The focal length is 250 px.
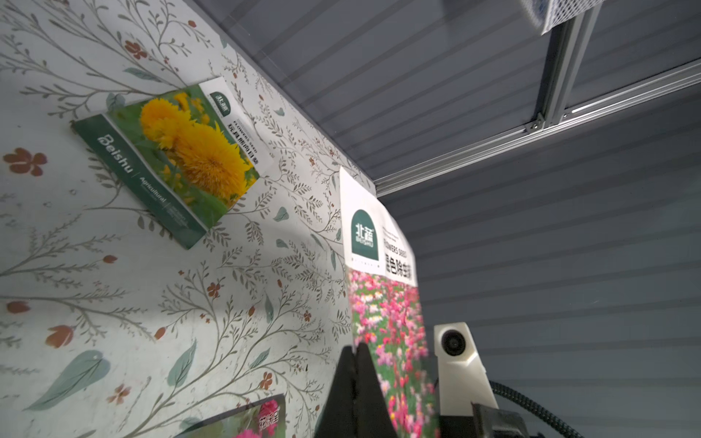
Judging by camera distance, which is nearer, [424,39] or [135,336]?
[135,336]

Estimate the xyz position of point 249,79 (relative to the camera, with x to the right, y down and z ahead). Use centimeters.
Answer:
(-14.4, -18.6, 35.0)

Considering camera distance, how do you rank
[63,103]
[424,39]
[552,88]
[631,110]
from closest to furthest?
[63,103], [424,39], [552,88], [631,110]

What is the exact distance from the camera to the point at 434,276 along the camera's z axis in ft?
2.14

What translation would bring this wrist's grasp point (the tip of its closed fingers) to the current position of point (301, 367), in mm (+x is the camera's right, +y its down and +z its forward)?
(-60, 121, 208)

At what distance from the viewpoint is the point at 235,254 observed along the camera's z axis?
26.1cm

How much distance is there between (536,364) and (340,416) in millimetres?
633

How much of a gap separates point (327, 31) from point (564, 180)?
23.22 inches

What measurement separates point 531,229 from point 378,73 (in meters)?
0.47

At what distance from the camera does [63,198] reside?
159 mm

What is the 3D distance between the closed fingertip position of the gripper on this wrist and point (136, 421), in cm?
17.5

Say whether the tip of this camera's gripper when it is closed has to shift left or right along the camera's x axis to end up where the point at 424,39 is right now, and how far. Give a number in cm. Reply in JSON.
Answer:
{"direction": "right", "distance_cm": 12.1}

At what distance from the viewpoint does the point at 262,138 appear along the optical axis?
34.3cm

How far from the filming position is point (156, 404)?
17.5cm

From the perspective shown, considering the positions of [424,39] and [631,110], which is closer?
[424,39]

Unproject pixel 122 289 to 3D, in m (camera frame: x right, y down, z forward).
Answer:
(-0.161, 0.047, 0.174)

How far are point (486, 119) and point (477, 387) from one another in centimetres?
55.9

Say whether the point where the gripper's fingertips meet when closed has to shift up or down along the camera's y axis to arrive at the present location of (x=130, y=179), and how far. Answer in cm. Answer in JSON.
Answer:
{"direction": "up", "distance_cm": 8.0}

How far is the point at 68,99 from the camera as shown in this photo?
174 mm

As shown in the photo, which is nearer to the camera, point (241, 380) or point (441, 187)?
point (241, 380)

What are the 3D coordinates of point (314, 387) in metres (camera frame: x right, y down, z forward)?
(-0.045, 0.201, 0.313)

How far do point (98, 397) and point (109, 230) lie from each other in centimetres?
10.0

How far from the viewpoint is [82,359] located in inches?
5.88

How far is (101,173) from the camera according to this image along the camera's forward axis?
0.591 feet

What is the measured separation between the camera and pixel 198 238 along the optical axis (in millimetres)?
229

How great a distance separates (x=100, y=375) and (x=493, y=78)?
25.46 inches

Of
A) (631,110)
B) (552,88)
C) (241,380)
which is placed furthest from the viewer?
(631,110)
